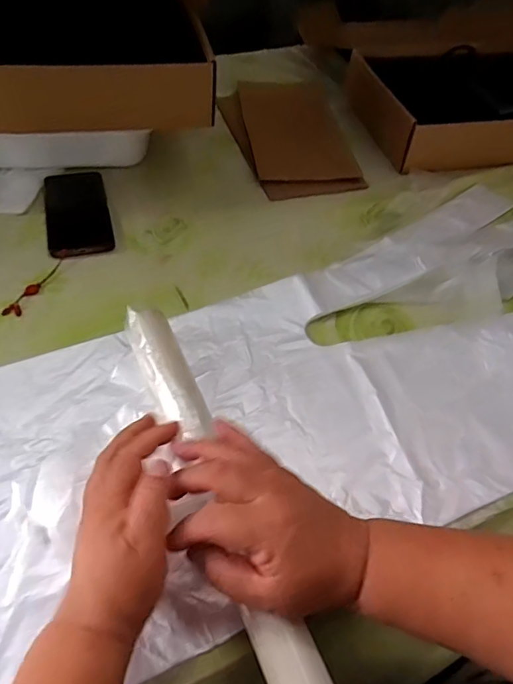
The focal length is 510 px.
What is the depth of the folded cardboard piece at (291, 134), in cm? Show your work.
Opposite edges: (217, 98), (366, 188)
True size across the view ~ 27.3 cm
Apparent size = sqrt((366 - 217)**2 + (188 - 98)**2) = 174 px
Distance from the camera = focal length * true size / apparent size = 510 * 27.3 / 174 = 80.0 cm
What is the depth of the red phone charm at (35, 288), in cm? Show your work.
Opposite edges: (3, 316), (62, 260)
True size across the view ~ 9.3 cm
Apparent size = sqrt((62 - 3)**2 + (316 - 260)**2) = 81 px
Distance from the camera = focal length * true size / apparent size = 510 * 9.3 / 81 = 58.6 cm
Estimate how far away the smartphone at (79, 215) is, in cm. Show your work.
Opposite edges: (78, 172), (78, 257)
True size across the view ~ 10.9 cm
Apparent size = 257 - 172 = 85 px
Distance from the camera = focal length * true size / apparent size = 510 * 10.9 / 85 = 65.4 cm
